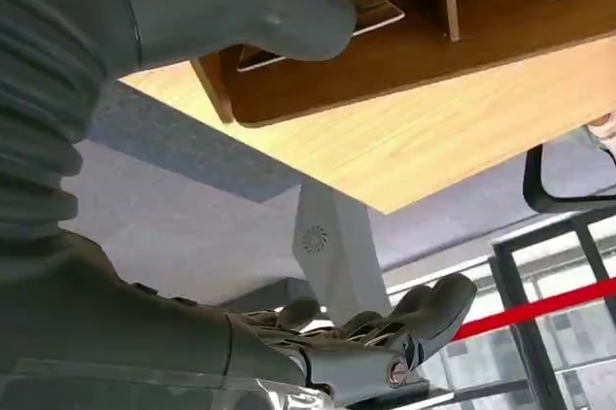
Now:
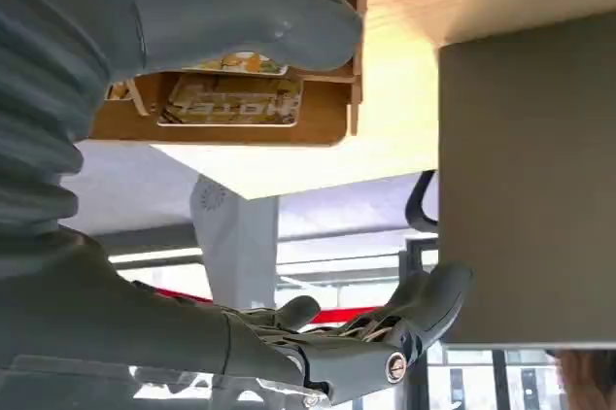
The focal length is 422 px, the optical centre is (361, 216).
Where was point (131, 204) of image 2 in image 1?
[224, 274]
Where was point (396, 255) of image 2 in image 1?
[486, 263]
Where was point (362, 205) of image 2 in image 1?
[441, 220]
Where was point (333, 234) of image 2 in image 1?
[417, 258]
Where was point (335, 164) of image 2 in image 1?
[484, 145]
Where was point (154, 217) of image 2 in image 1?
[246, 282]
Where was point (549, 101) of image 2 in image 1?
out of view
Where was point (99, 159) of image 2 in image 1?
[190, 238]
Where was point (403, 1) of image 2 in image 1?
out of view
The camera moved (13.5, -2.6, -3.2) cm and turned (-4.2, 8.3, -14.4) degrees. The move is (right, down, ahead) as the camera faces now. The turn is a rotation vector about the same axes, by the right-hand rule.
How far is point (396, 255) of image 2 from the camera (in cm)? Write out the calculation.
In image 1: (486, 263)
Lens distortion: small
Corrected for the turn = (486, 263) rotated by (4.2, -8.3, 14.4) degrees = (411, 252)
Shift in x = 411 - 396 = 15 px
Pixels from centre = 411 - 361 = 50 px
Depth = (focal length * move right - pixels from centre * move ahead) / shift = (422 * 13.5 - 50 * (-3.2)) / 15 = (5697 - (-160)) / 15 = 5857 / 15 = 390.5 cm
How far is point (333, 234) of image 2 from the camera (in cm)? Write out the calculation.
In image 1: (417, 258)
Lens distortion: small
Corrected for the turn = (417, 258) rotated by (4.2, -8.3, 14.4) degrees = (348, 232)
Shift in x = 348 - 333 = 15 px
Pixels from centre = 348 - 361 = -13 px
Depth = (focal length * move right - pixels from centre * move ahead) / shift = (422 * 13.5 - (-13) * (-3.2)) / 15 = (5697 - 41.6) / 15 = 5655.4 / 15 = 377.0 cm
